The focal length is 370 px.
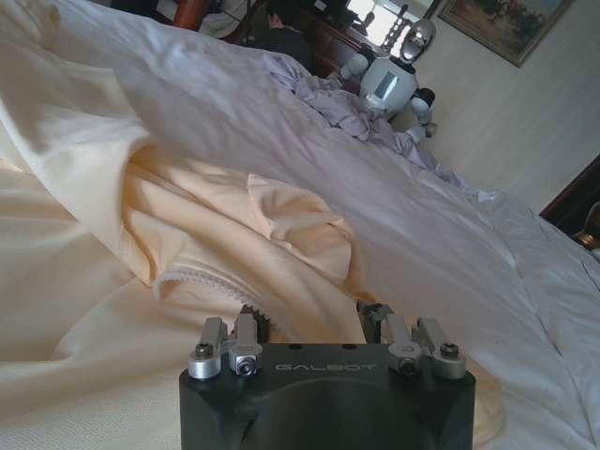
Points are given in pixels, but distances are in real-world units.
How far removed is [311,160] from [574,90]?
3.325 meters

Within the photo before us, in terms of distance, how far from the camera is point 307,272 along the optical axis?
0.229 metres

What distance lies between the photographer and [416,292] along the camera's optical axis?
44.1 cm

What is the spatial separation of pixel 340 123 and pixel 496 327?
680mm

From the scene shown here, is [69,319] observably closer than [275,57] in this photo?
Yes

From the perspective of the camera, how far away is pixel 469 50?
3.074 m

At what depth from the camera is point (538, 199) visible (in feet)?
10.694

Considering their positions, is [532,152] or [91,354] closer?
[91,354]

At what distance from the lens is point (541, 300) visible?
2.084ft

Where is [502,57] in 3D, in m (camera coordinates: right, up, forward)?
(1.719, 1.410, 3.014)

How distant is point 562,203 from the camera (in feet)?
10.225

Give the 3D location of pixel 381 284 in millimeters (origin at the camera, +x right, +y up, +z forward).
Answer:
(96, -64, 413)

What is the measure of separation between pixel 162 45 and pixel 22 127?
0.555 metres

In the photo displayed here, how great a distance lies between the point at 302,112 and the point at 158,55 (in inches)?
13.81

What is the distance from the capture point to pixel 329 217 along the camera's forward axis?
0.943 feet

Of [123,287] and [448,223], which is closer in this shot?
[123,287]

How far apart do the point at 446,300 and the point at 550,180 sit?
344.3cm

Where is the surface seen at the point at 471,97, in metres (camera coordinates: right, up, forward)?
(1.533, 1.142, 3.186)

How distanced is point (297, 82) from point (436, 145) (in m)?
2.651

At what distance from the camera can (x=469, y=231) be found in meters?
0.796

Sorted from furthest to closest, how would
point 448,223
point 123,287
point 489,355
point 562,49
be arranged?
1. point 562,49
2. point 448,223
3. point 489,355
4. point 123,287

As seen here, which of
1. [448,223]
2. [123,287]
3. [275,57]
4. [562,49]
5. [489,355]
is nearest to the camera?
[123,287]

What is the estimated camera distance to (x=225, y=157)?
46.9 cm
